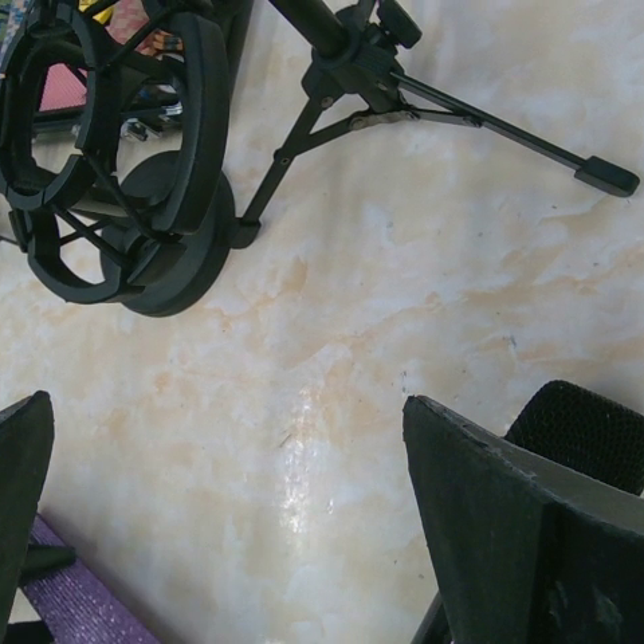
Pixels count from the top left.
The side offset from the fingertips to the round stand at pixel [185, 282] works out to 3.1 cm left.
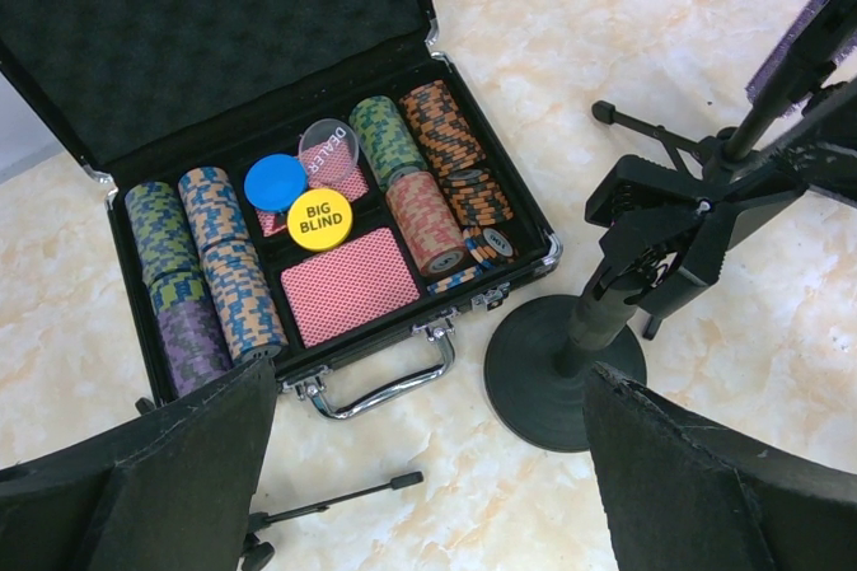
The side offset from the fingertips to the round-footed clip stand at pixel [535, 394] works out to 7.5 cm right.
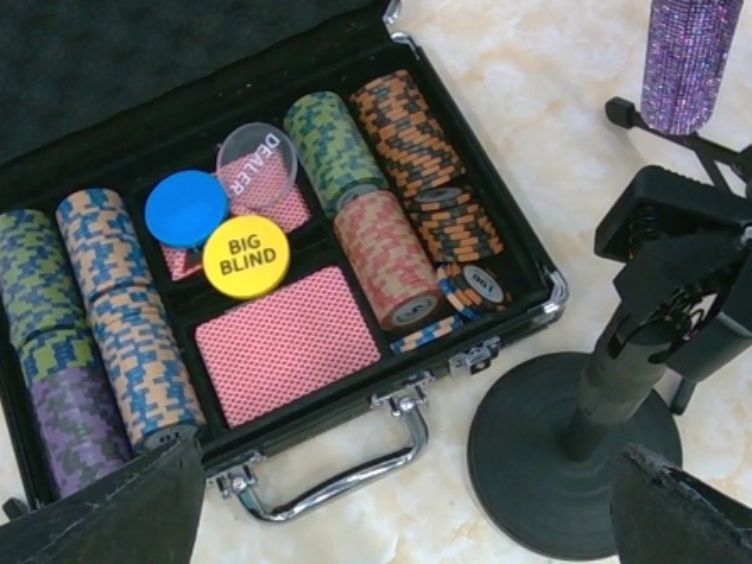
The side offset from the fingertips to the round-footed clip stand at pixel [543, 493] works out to 7.3 cm right.
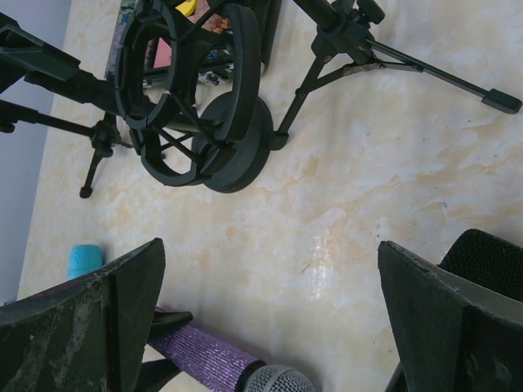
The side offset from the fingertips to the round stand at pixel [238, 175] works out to 3.8 cm left.
